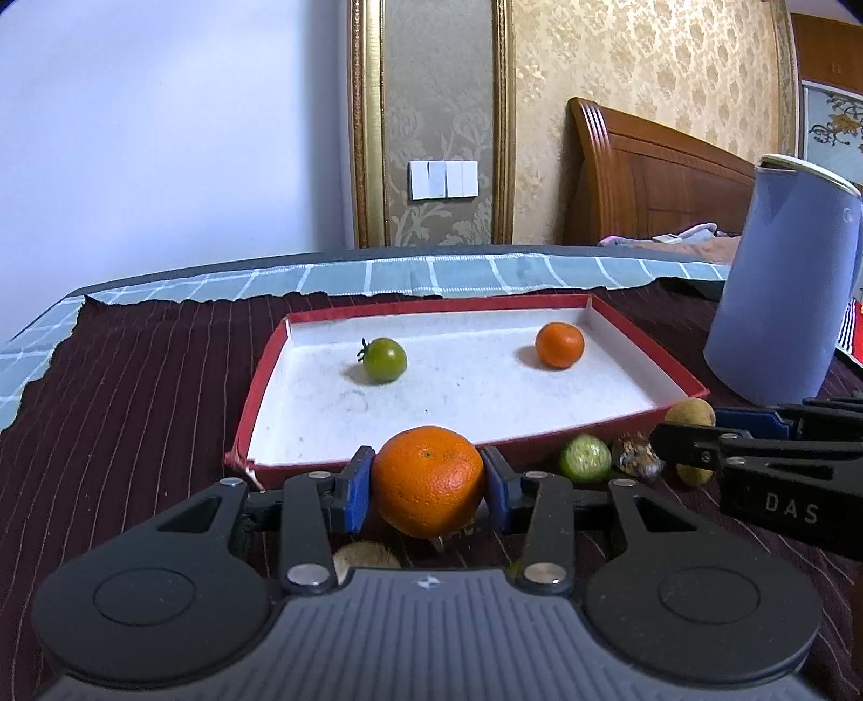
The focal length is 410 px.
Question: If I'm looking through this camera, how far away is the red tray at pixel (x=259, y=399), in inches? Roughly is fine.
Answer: 10 in

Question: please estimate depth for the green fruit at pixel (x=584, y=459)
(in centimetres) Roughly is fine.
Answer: 22 cm

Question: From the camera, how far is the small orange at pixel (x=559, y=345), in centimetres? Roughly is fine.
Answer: 33 cm

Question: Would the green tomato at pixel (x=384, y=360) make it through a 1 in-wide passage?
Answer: no

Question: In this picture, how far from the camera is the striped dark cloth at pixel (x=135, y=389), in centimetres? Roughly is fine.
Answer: 31 cm

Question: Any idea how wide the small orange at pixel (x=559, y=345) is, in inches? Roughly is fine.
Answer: 2 in

